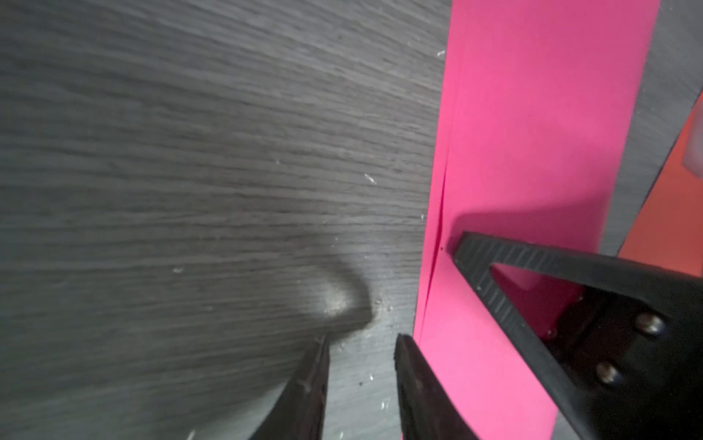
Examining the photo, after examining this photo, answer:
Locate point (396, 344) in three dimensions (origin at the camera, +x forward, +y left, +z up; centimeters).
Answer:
(10.5, -1.7, -5.3)

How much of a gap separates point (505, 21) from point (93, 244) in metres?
0.162

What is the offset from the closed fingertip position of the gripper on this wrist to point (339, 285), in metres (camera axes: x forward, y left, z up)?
(0.000, 0.007, 0.024)

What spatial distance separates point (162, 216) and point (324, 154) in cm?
5.1

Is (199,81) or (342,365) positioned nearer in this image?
(199,81)

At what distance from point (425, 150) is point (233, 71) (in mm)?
72

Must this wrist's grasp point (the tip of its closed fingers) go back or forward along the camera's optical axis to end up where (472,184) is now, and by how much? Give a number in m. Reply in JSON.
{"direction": "forward", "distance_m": 0.019}

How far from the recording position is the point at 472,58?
0.102m

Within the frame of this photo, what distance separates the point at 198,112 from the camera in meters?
0.068

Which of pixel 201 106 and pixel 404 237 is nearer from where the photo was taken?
pixel 201 106

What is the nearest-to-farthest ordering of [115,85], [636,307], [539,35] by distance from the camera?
[115,85]
[636,307]
[539,35]

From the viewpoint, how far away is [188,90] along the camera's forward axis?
0.067 meters

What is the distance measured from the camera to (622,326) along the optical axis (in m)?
0.085

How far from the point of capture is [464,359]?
0.132 m

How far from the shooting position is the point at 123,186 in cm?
6.4

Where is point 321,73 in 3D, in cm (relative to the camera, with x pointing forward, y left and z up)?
(8.0, 1.2, 4.3)

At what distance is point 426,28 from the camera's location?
3.66 inches

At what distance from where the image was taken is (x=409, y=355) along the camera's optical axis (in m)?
0.081

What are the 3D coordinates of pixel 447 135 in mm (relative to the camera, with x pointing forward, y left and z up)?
(105, -39, 31)

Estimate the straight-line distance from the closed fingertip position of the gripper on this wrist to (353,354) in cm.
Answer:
0.9

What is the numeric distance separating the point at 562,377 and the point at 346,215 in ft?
0.303

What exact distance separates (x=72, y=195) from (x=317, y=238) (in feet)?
0.210

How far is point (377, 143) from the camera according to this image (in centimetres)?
9.3

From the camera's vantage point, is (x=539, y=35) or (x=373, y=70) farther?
(x=539, y=35)

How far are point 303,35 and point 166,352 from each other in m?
0.100

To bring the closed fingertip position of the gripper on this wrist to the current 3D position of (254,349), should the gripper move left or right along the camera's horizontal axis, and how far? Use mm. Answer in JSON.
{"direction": "left", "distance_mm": 36}

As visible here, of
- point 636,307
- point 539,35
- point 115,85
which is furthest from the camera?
point 539,35
